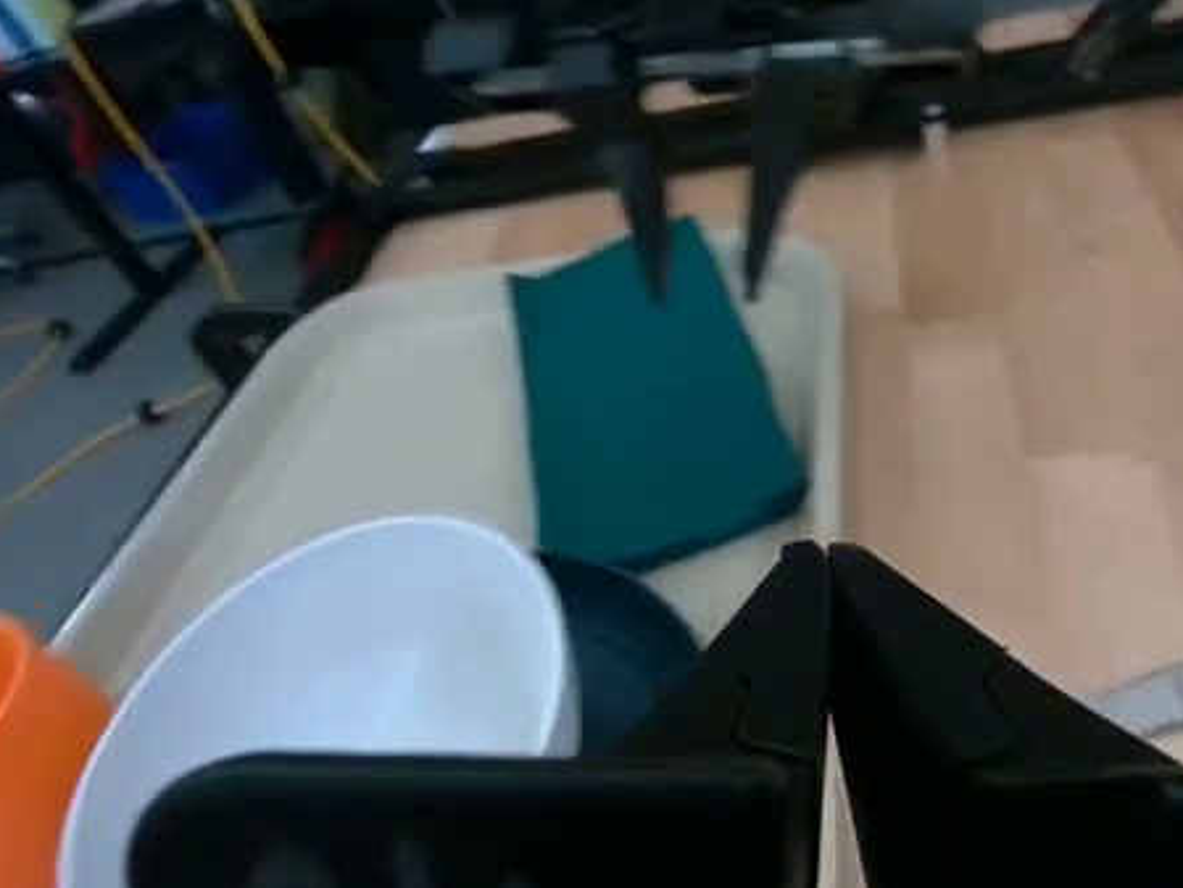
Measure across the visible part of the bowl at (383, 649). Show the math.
Real span: about 14.3 cm
Edge pixels: (87, 764), (560, 608)
Span in the image = sqrt((560 - 87)^2 + (764 - 608)^2) = 498 px
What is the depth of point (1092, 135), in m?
0.532
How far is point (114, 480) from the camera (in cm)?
213.1
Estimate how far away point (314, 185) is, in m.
2.707
